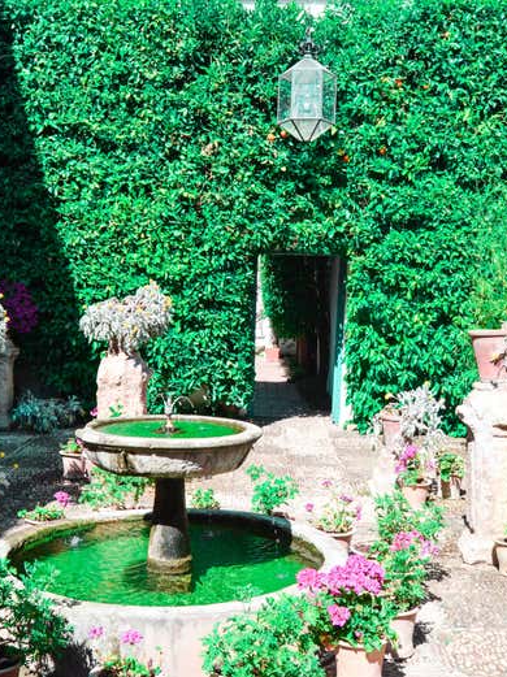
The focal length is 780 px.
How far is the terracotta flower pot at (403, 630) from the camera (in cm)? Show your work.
Opposite edges: (405, 611), (400, 660)
Physical span ≈ 25.6 cm
Span in pixels = √((405 − 400)² + (660 − 611)²) = 49 px
Distance from the camera = focal length × physical span ÷ span in pixels = 780 × 25.6 ÷ 49 = 407.5 cm
